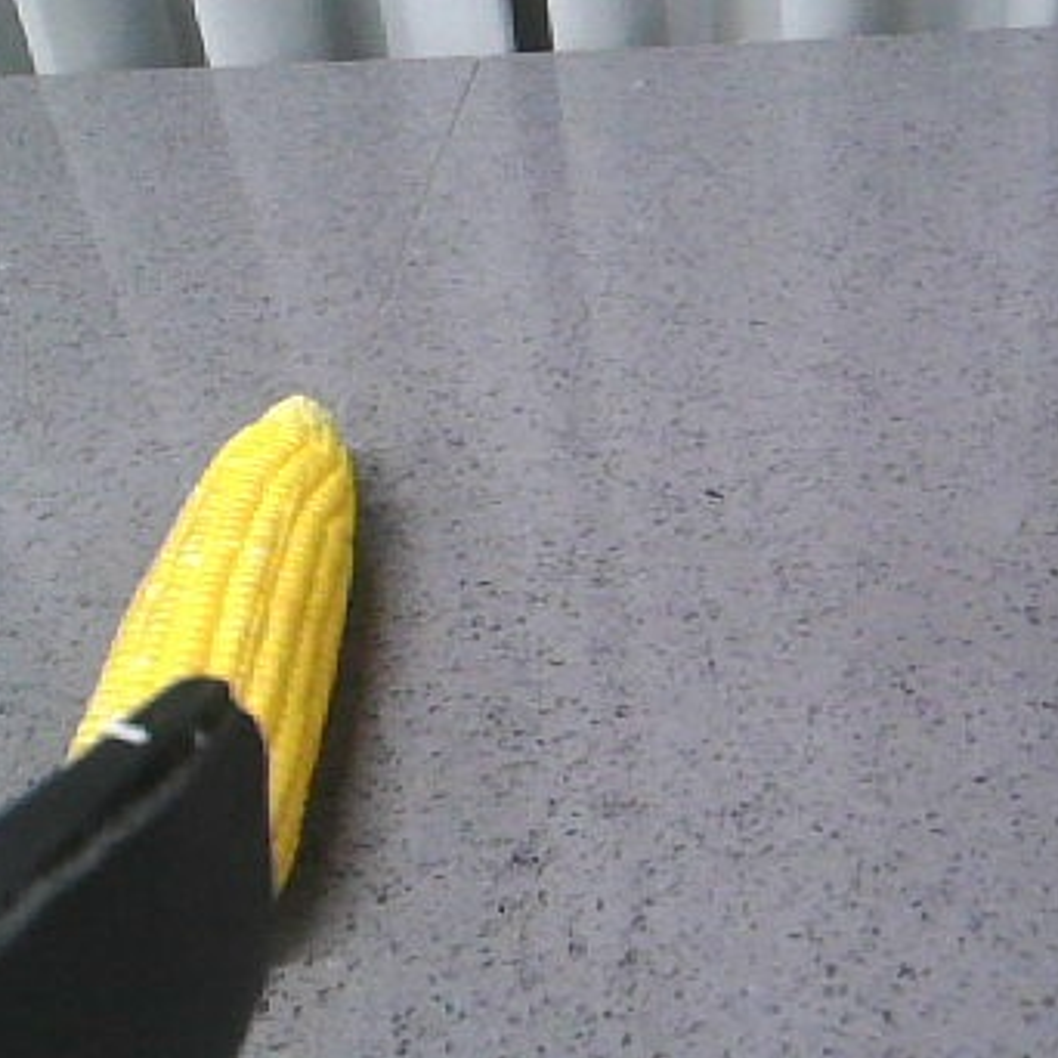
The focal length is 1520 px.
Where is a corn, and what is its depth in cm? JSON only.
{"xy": [239, 601], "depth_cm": 34.8}
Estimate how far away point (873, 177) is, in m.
0.612
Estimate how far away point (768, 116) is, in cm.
67.1
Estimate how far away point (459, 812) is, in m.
0.351
